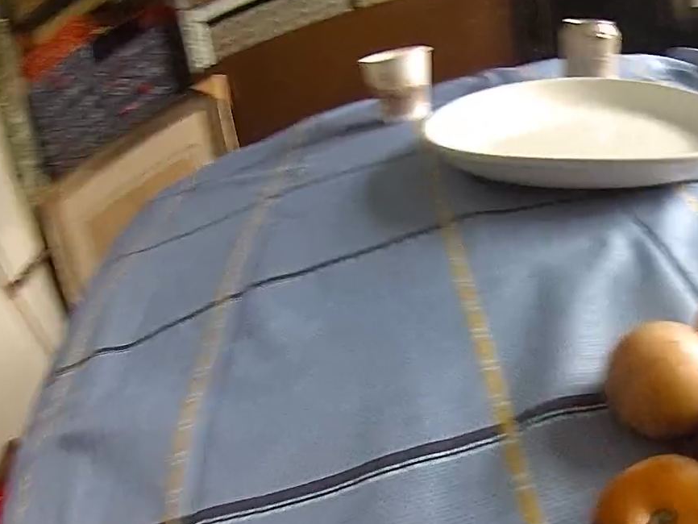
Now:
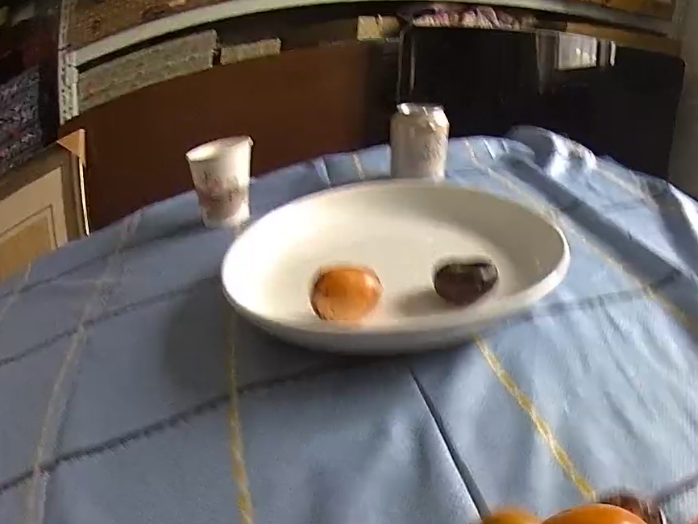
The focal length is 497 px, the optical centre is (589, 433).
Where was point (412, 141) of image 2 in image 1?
[584, 49]
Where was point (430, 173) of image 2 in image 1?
[606, 76]
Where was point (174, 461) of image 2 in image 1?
[387, 271]
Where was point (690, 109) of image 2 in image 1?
out of view
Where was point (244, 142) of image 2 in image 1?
[420, 49]
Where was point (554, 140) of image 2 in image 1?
out of view
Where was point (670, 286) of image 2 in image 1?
out of view
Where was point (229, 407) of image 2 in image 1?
[444, 232]
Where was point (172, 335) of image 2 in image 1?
[372, 191]
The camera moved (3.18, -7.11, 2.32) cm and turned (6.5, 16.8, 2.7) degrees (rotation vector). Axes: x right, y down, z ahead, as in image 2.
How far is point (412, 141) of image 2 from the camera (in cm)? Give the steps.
In image 1: (584, 49)
Lens distortion: too large to triangulate
Estimated depth ~ 45.1 cm
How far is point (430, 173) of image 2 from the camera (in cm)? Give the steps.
In image 1: (606, 76)
Lens distortion: too large to triangulate
Estimated depth ~ 48.9 cm
